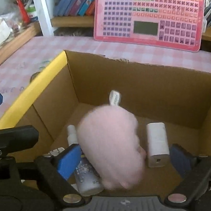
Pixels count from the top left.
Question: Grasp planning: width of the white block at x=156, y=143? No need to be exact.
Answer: I'd say 3 cm.

